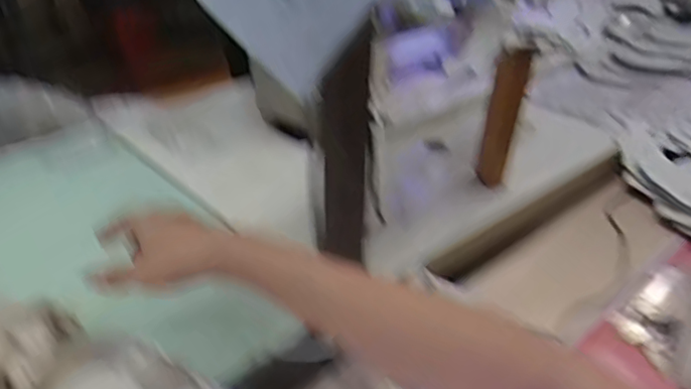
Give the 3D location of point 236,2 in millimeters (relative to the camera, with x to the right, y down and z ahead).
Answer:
(-80, -141, 472)

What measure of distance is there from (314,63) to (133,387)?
27.1 cm

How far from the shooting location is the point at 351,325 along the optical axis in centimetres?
36.2

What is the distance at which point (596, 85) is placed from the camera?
1129 millimetres

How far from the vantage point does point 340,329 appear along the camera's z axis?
1.210 feet

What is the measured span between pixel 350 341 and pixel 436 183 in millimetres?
546

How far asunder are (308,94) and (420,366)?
22.4cm

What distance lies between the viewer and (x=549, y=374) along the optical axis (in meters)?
0.289

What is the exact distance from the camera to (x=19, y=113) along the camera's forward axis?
1032mm

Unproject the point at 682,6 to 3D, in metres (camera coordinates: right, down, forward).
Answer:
(0.794, -0.443, 1.513)

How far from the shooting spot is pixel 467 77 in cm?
110.9

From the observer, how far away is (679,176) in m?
0.878

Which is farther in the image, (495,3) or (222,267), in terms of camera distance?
(495,3)

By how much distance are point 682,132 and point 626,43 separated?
424mm

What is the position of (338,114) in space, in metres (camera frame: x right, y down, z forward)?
(-0.005, -0.059, 0.476)

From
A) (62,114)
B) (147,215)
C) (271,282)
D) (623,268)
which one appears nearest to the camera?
(271,282)

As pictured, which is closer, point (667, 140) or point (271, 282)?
point (271, 282)

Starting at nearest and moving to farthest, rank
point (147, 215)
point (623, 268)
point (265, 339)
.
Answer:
point (147, 215)
point (265, 339)
point (623, 268)

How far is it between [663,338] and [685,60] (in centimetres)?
81.9

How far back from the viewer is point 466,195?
0.865 m

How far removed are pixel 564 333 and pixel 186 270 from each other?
42.0cm

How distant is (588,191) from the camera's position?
2.705 feet

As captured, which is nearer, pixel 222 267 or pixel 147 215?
pixel 222 267
